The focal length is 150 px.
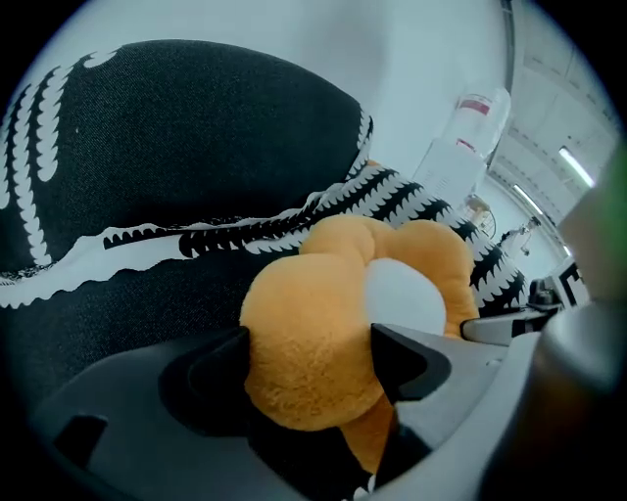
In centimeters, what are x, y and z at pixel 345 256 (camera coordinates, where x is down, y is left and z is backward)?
(0.4, -3.2, -14.4)

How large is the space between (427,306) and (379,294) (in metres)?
0.062

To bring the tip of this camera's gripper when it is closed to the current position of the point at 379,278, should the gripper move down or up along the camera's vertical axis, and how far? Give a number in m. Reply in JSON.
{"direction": "up", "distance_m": 0.028}

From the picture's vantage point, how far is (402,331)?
83mm

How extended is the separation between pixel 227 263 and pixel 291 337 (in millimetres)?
147

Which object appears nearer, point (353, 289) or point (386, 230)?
point (353, 289)

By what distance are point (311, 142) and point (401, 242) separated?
214 millimetres

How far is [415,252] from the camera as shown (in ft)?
0.561

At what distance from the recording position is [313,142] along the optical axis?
22.1cm

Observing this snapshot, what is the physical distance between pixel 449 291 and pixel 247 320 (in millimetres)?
227

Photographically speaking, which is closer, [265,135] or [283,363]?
[283,363]

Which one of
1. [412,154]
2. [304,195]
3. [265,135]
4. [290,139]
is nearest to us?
[265,135]

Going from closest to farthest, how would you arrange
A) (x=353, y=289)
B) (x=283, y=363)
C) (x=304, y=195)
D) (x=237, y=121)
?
(x=283, y=363), (x=353, y=289), (x=237, y=121), (x=304, y=195)

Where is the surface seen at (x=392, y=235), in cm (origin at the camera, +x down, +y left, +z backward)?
(-2.4, -10.8, -18.7)

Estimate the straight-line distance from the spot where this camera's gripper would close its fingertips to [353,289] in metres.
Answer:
0.035

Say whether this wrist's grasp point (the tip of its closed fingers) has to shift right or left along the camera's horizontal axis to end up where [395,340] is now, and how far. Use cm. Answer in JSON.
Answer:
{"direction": "right", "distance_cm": 4.0}

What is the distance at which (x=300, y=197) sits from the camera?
0.258 meters

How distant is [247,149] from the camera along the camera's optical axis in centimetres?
17.2

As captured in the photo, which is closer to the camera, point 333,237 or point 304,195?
point 333,237

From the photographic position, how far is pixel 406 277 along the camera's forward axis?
0.147 metres

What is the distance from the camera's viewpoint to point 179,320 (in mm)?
113

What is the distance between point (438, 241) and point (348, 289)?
0.513 feet

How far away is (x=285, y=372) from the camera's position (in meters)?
0.083

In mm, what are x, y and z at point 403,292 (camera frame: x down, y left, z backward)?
(39, -90, -133)

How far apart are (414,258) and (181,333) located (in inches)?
10.82

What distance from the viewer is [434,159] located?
1.801ft

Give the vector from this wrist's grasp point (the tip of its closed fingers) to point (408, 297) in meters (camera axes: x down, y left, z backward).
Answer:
(-0.009, -0.087, -0.022)
